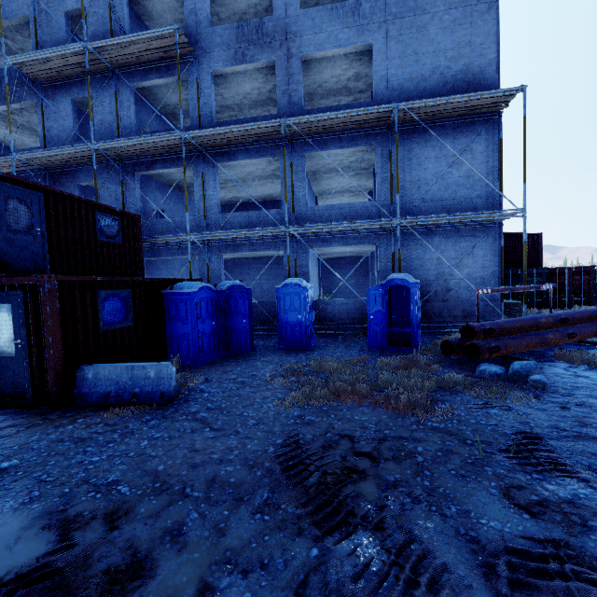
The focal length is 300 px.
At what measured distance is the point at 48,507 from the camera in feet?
10.4

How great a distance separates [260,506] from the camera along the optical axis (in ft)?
10.4

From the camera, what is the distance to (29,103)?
48.5ft

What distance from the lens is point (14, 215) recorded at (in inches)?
290

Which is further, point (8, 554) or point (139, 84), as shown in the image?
point (139, 84)

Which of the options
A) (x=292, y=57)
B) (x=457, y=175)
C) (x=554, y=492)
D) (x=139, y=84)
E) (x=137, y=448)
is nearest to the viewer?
(x=554, y=492)

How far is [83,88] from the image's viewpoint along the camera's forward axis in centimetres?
1414

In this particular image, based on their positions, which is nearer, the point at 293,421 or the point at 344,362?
the point at 293,421

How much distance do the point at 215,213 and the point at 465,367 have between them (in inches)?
447

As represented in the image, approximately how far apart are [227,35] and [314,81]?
437 cm

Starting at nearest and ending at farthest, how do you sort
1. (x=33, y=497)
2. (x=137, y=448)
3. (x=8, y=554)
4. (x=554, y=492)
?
(x=8, y=554) < (x=554, y=492) < (x=33, y=497) < (x=137, y=448)

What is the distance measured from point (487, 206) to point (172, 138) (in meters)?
12.6

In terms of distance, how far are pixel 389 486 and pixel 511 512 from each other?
1127 mm

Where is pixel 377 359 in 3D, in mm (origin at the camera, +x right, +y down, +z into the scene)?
(2249, 1743, 8516)

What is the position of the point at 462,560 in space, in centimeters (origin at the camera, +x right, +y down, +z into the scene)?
(134, 215, 245)

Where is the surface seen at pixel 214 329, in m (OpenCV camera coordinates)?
(-2.64, 0.98, 9.33)

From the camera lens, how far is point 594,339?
9969mm

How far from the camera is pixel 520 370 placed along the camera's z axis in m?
6.37

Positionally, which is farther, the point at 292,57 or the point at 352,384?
the point at 292,57

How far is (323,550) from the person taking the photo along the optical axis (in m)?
2.53

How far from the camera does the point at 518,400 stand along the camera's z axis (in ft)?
17.4

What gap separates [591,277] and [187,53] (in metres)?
23.9

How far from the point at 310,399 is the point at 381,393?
1.41 metres
